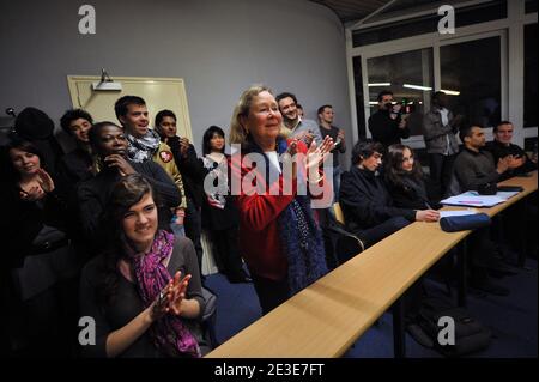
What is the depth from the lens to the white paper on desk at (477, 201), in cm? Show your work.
Edge pixels: (447, 198), (503, 201)
True span across the line of sight ≈ 27.4 cm
Span in pixels = √((503 − 447)² + (201 − 198)²) = 56 px
Focal length ≈ 310 px
Distance from the camera = focal length × true span / span in pixels = 310 × 27.4 / 56 = 151.7 cm
